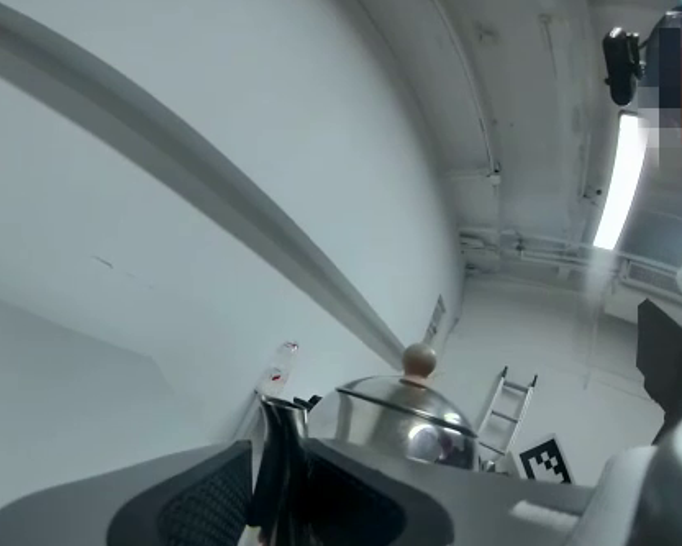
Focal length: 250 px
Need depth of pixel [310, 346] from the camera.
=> 1.31 m
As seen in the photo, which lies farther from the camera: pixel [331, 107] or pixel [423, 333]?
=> pixel [423, 333]
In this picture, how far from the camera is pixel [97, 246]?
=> 0.51 m
